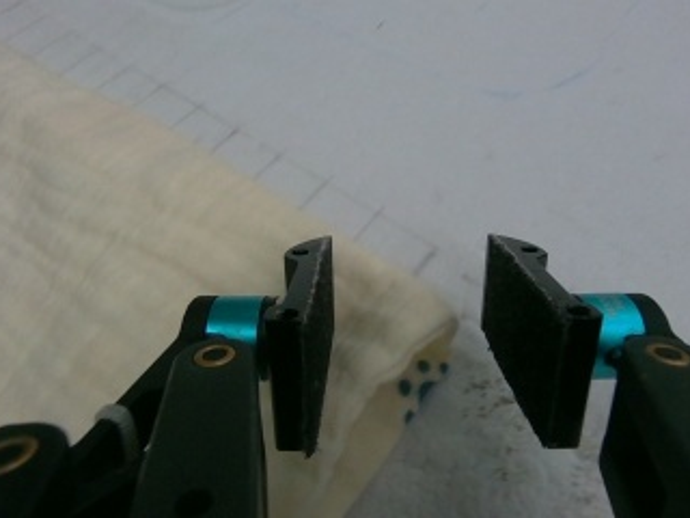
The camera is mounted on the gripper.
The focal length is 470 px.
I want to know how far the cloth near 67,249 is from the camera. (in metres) 0.121m
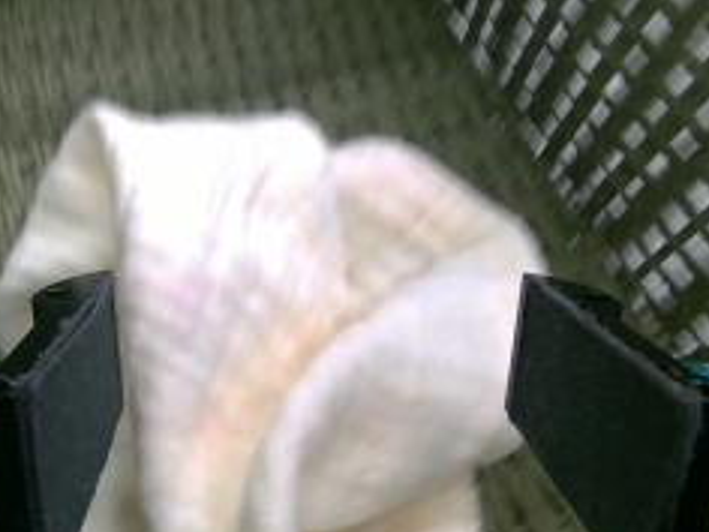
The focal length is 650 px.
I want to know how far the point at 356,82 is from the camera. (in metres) 0.234m
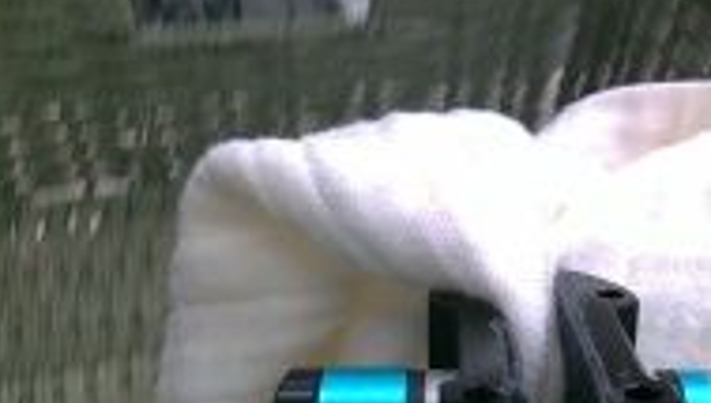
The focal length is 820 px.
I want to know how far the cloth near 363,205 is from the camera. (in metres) 0.108m
